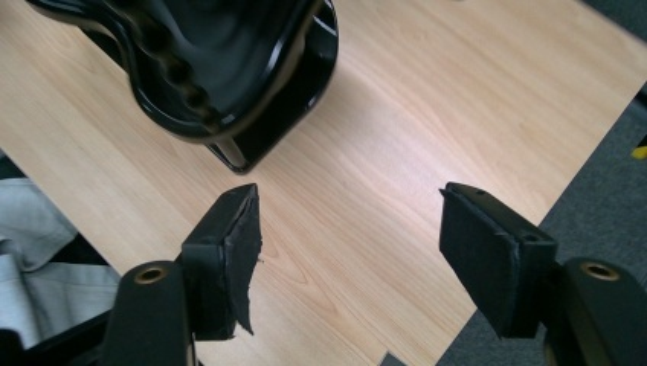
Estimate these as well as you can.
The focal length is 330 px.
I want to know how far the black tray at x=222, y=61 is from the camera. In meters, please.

0.247

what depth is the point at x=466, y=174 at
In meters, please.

0.353

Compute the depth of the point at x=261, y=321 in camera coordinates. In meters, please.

0.314

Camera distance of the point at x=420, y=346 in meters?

0.312

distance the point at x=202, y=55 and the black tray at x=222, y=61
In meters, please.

0.018

